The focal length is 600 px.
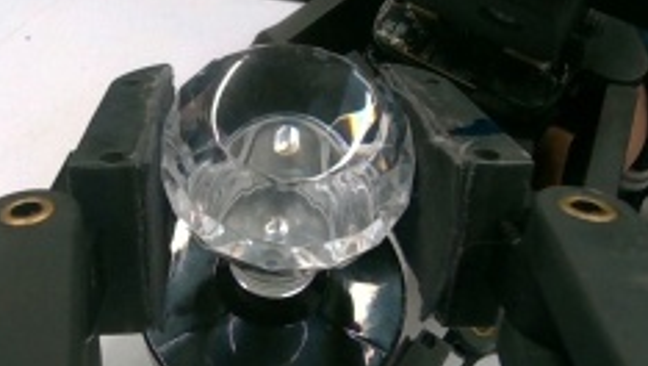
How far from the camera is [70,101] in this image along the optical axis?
0.34 meters

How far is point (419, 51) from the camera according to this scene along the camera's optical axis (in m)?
0.15

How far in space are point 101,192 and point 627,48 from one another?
5.33 inches

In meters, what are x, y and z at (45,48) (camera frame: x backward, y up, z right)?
(-0.376, 0.089, -0.185)

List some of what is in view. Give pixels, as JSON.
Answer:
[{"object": "black lid", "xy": [281, 345]}, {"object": "clear glass knob", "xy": [286, 167]}]

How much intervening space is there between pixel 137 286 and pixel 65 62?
330 mm

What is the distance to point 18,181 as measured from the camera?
0.916 ft

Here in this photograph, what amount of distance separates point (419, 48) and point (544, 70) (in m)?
0.03

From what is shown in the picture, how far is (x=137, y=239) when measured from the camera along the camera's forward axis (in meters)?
0.08

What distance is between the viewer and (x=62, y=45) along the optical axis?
380mm

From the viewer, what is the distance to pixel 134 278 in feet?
0.26

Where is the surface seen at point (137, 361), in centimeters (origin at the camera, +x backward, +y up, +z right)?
(-22.0, -6.7, -7.0)

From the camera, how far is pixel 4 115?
31.7 centimetres

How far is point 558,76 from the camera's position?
0.14m
